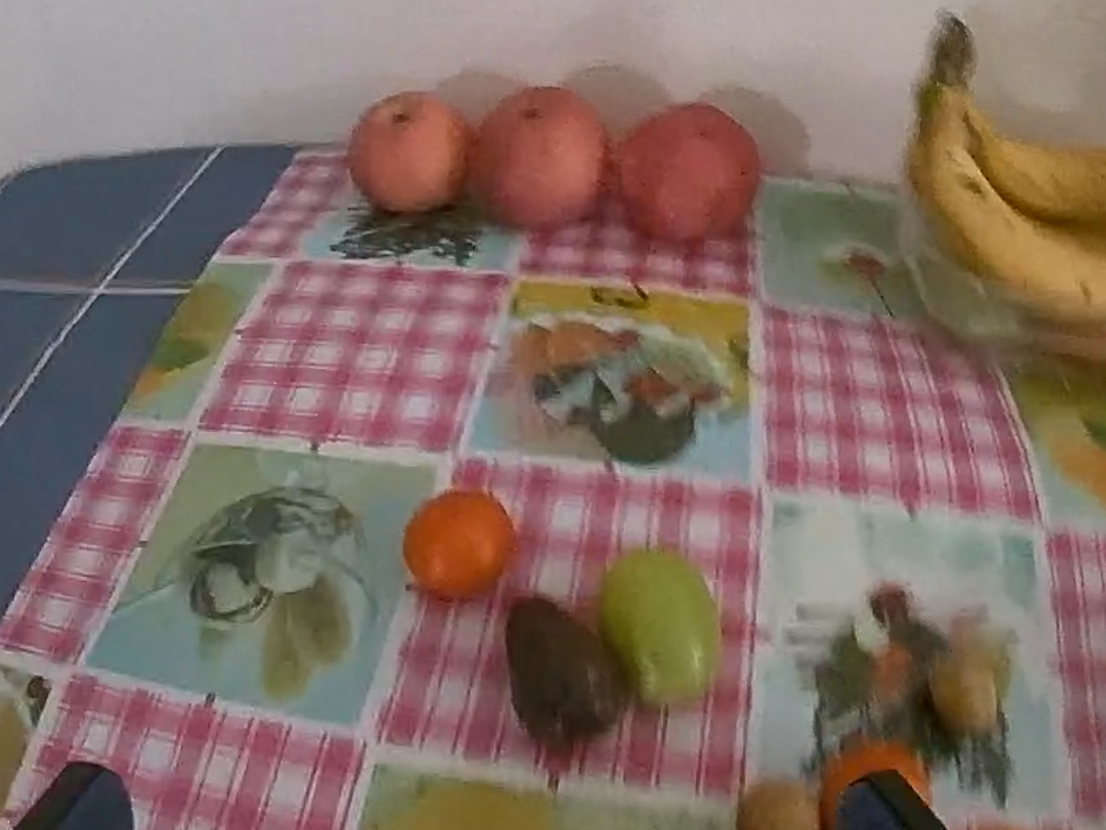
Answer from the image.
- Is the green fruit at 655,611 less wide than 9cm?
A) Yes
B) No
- A
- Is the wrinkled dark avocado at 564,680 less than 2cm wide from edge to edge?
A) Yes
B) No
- B
